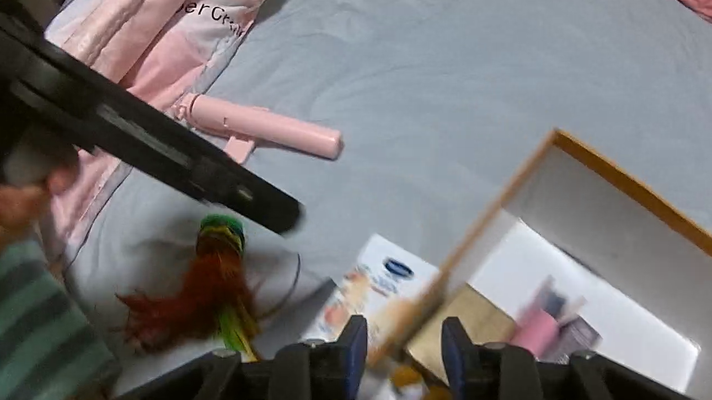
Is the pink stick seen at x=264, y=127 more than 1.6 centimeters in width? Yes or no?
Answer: Yes
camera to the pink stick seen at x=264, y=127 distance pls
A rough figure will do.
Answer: Approximately 0.40 meters
